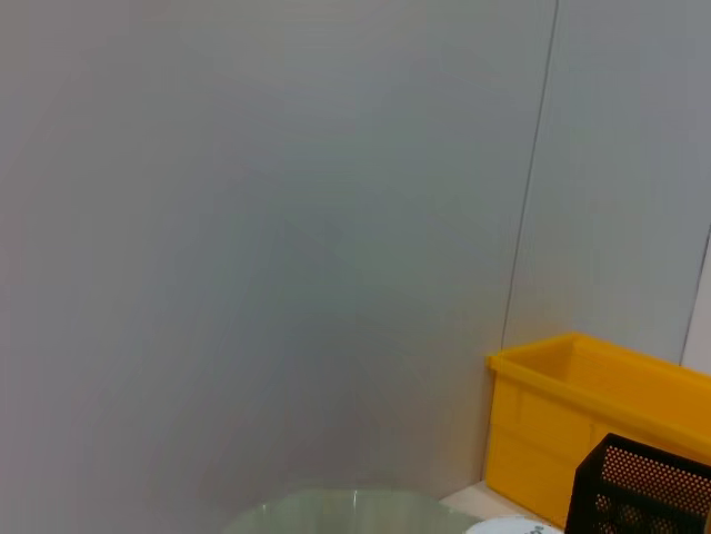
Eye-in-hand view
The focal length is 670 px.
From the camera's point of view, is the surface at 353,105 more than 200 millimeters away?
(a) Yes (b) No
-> a
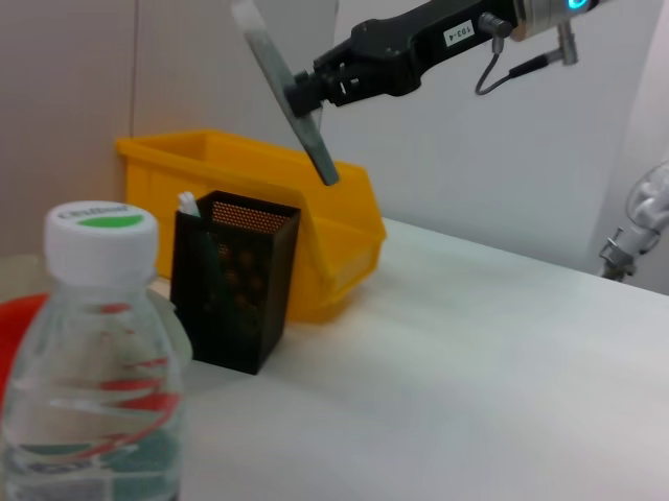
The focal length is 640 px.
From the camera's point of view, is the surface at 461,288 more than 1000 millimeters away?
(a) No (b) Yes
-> a
